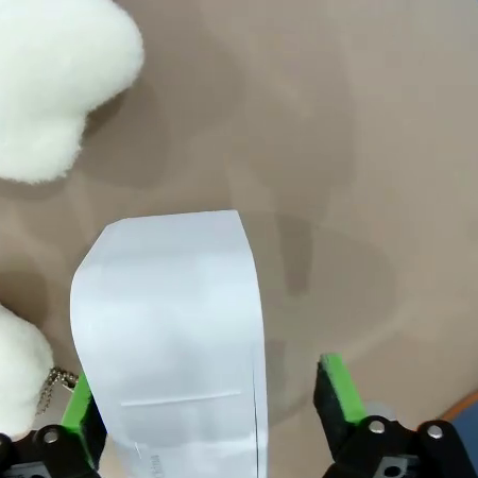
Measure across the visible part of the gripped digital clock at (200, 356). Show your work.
Physical size ≈ 4.6 cm
Endpoints: (82, 366), (265, 351)
Apparent size = √((265 - 82)² + (366 - 351)²) = 184 px
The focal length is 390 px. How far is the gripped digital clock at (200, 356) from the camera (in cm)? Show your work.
Depth = focal length × physical size / apparent size = 390 × 4.6 / 184 = 9.7 cm
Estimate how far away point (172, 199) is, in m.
0.15
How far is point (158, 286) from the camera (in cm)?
9.0
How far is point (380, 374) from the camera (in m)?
0.18
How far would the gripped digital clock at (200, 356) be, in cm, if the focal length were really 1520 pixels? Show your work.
Depth = focal length × physical size / apparent size = 1520 × 4.6 / 184 = 38.0 cm
